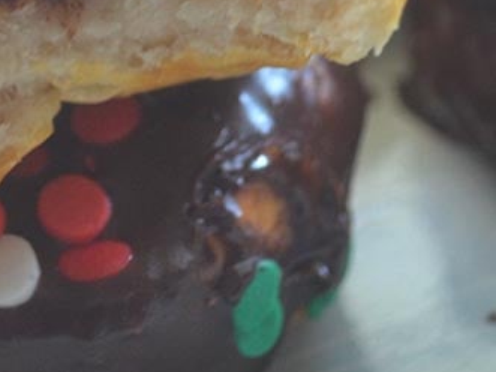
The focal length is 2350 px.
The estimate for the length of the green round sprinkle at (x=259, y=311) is 1.0 centimeters.
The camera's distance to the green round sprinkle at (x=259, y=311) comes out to 23.9 centimeters.
